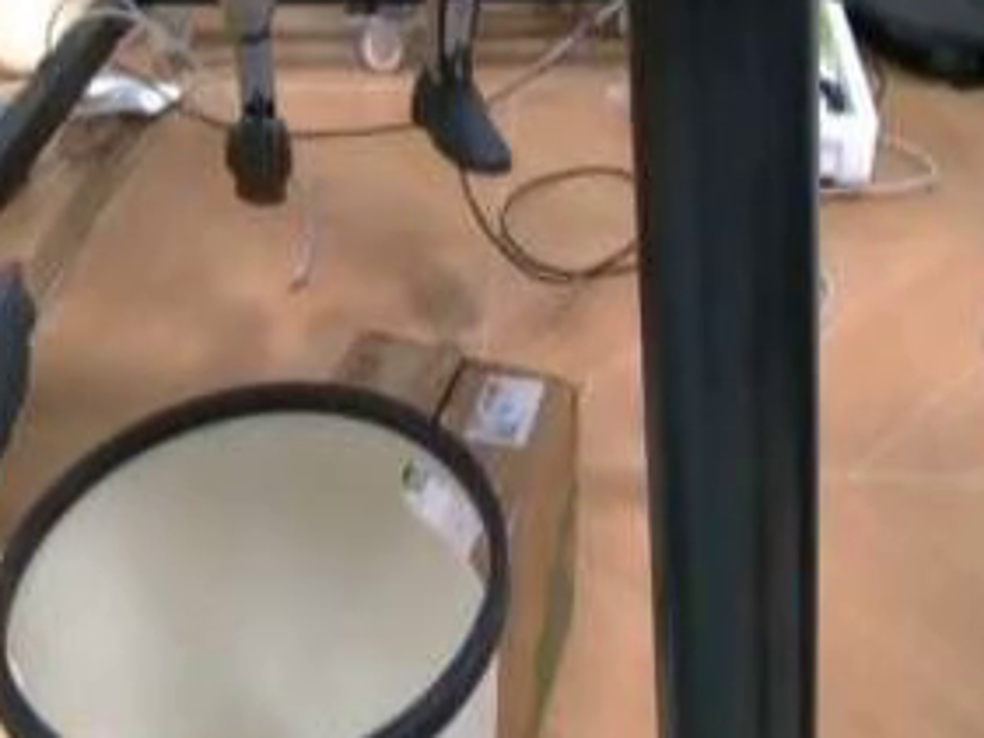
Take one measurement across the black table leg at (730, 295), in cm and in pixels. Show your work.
Actual span ≈ 4.5 cm
Edge pixels: (642, 295), (814, 295)
Span in pixels = 814 − 642 = 172 px
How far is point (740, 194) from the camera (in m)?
0.287
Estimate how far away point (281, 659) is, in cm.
63.2
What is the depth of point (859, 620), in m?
1.064
